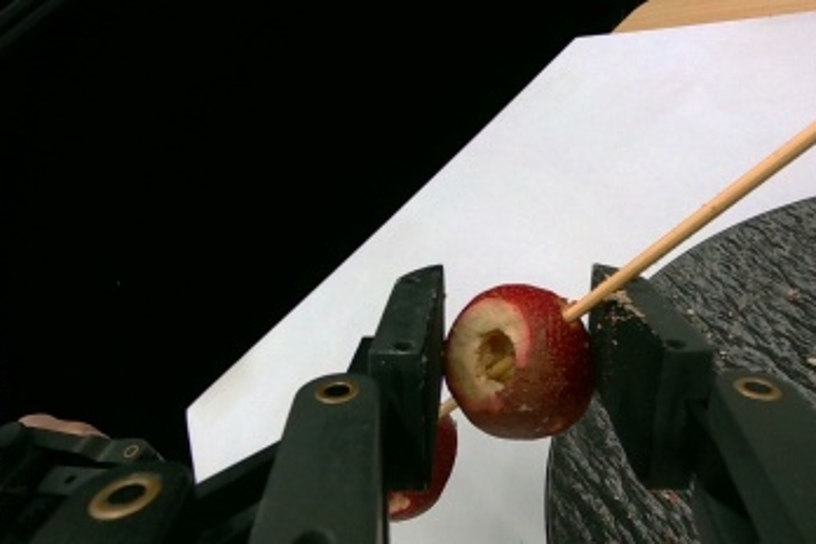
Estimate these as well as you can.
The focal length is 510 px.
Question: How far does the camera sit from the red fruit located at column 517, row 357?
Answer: 8.4 centimeters

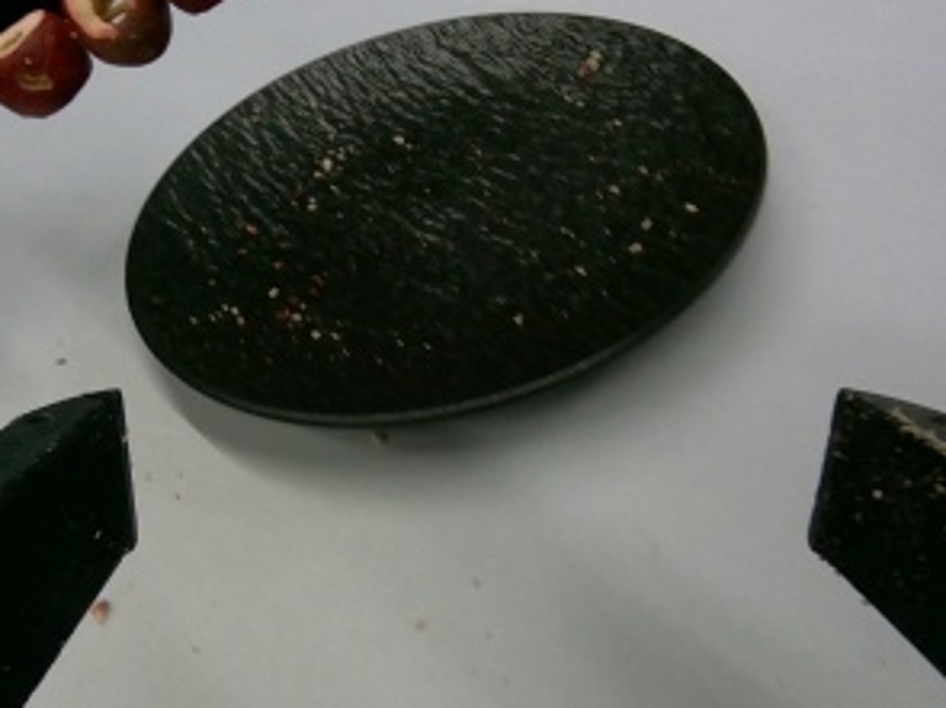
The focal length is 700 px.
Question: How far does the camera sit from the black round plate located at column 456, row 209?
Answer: 23.6 centimeters

